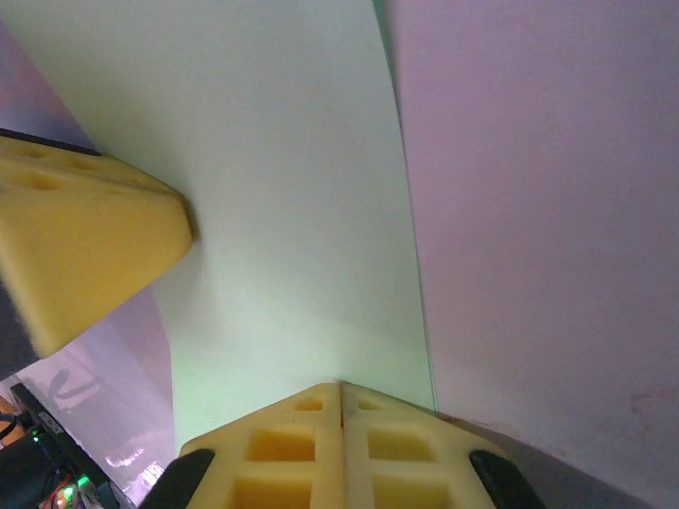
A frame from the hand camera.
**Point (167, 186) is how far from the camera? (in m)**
About 0.106 m.

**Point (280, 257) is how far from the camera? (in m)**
About 0.089 m.

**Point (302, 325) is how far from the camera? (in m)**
About 0.093 m.

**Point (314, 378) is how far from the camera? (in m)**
About 0.098 m.

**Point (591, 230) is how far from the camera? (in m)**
About 0.050 m.

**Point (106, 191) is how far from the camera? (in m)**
About 0.090 m.

